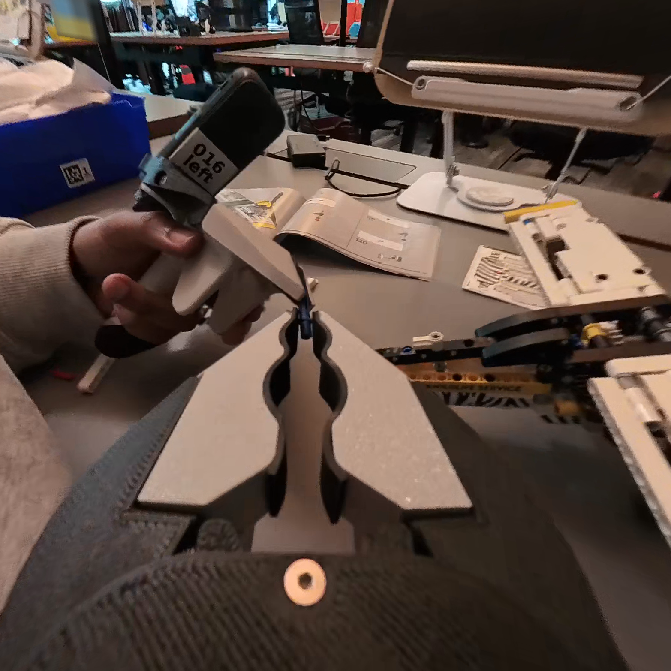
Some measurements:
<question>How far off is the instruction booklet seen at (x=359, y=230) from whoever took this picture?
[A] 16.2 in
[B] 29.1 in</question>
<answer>A</answer>
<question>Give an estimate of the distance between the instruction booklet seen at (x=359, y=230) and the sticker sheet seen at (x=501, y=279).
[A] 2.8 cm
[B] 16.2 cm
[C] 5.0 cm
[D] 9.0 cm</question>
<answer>B</answer>
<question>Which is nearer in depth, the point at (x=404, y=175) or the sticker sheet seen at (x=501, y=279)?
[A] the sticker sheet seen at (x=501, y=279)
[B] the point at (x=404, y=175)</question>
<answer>A</answer>
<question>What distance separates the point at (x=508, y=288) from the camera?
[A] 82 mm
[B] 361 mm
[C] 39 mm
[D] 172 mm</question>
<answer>B</answer>
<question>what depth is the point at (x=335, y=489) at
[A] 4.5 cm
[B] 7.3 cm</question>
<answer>B</answer>
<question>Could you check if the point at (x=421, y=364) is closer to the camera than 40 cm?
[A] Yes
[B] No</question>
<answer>A</answer>
